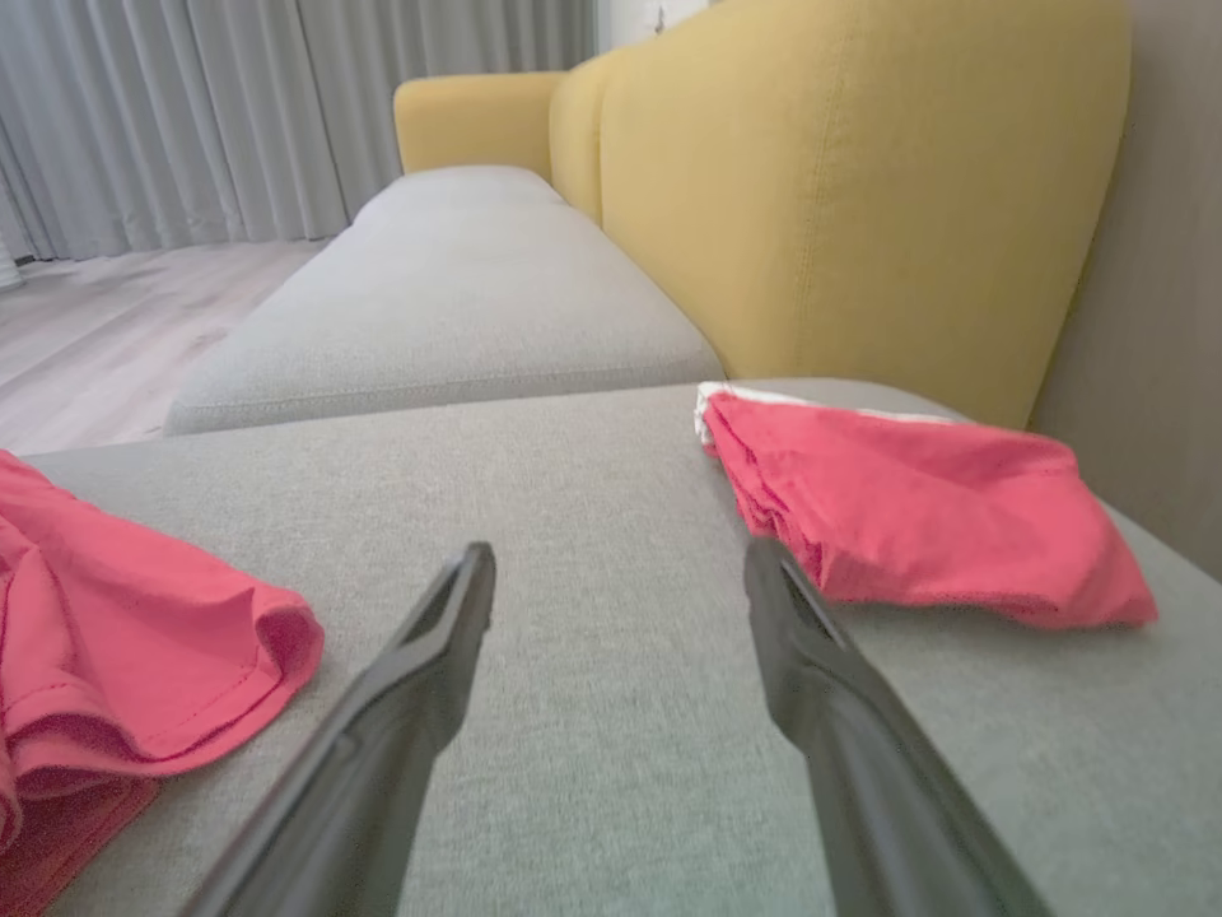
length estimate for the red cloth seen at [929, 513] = 6in.
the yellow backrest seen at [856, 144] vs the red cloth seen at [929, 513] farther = The yellow backrest.
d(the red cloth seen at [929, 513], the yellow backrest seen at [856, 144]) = 15in.
